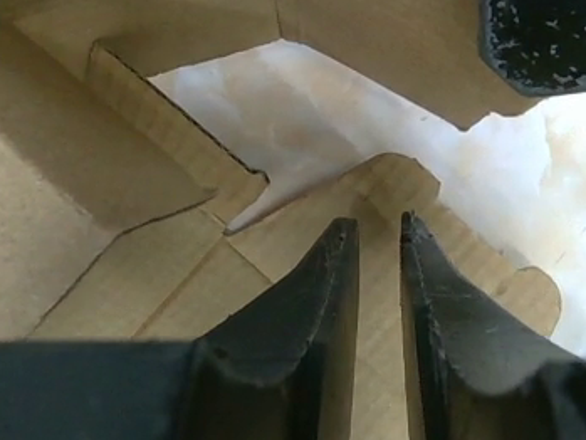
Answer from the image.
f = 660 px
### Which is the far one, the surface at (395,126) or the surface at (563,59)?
The surface at (395,126)

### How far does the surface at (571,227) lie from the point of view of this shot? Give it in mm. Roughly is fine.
171 mm

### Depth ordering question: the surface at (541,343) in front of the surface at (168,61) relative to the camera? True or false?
True

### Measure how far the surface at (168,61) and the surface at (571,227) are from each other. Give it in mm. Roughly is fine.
117 mm

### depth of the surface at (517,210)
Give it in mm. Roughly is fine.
172 mm

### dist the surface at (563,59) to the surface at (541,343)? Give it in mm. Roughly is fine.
37 mm

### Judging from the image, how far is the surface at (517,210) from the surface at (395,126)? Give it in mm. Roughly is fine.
40 mm

